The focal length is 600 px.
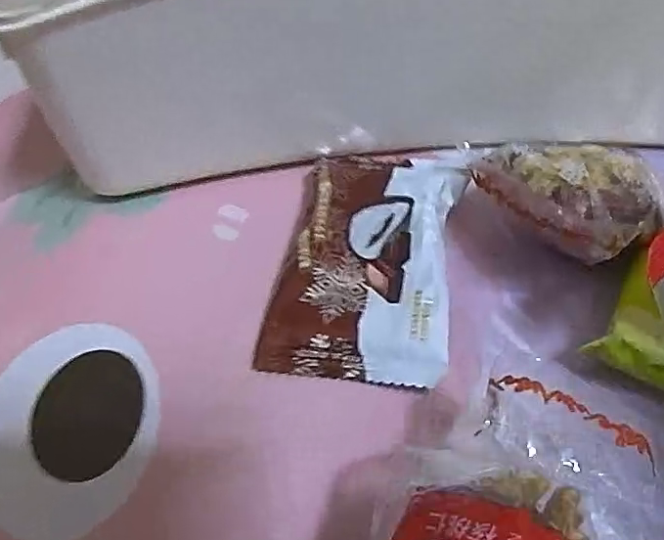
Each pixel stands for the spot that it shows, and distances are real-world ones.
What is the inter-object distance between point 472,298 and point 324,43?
0.090 m

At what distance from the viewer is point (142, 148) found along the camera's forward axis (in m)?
0.196

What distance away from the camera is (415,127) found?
0.205 meters

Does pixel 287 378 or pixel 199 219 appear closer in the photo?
pixel 287 378

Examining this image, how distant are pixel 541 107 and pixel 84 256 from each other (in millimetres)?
165

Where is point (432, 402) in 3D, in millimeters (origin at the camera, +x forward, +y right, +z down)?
(154, 26, 35)

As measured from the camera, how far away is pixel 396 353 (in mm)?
156

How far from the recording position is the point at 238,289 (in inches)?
7.27

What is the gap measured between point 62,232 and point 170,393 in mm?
89

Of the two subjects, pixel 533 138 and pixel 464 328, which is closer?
pixel 464 328

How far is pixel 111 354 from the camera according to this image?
0.575 ft

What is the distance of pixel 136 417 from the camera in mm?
161

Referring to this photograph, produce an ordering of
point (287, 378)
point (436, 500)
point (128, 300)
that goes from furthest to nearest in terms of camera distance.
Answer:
point (128, 300) → point (287, 378) → point (436, 500)

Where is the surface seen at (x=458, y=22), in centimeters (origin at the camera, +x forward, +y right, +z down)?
(16.9, 3.2, -7.6)

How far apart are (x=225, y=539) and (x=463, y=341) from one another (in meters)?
0.084

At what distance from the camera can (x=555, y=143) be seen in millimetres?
215

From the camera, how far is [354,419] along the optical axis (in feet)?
0.505

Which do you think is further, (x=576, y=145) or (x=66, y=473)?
(x=576, y=145)

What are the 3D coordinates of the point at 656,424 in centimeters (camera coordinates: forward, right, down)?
(14.4, 8.9, 4.0)

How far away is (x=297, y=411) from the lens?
157mm

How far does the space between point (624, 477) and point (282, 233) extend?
13.0cm

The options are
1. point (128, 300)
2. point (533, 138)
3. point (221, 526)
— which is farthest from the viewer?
point (533, 138)

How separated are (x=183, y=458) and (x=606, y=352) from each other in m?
0.117
